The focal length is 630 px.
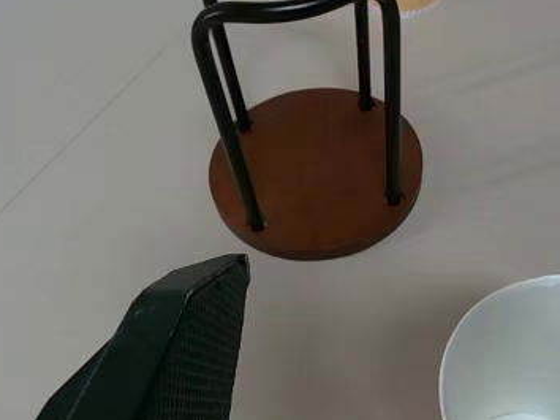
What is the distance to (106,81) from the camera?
1.254 feet

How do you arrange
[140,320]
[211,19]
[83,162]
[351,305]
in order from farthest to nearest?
[83,162]
[351,305]
[211,19]
[140,320]

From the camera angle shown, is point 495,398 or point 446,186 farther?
point 446,186

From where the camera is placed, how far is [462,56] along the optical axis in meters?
0.349

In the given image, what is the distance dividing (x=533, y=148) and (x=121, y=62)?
24.5 centimetres

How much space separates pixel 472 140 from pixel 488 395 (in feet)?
0.472

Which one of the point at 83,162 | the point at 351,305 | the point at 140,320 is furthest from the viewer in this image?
the point at 83,162

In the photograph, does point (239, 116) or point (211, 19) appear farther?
point (239, 116)

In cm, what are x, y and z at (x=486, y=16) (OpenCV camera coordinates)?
(12.4, -11.7, 36.7)

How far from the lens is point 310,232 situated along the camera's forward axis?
28.2 centimetres

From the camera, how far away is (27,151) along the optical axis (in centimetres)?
35.7

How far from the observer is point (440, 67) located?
0.347m

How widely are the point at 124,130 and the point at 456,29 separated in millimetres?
200

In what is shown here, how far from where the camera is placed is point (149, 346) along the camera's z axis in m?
0.071

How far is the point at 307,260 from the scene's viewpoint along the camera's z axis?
28.5 centimetres

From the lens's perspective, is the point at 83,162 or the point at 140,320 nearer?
the point at 140,320

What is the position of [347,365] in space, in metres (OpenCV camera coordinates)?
(0.027, 0.063, 0.251)

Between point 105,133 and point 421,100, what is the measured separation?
17.3 cm

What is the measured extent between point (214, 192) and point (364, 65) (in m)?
0.096

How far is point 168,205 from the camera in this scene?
1.044ft

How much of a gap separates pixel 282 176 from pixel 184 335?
0.232 m

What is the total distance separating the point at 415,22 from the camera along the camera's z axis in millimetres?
372

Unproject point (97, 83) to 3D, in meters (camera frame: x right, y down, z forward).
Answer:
(-0.106, -0.074, 0.382)
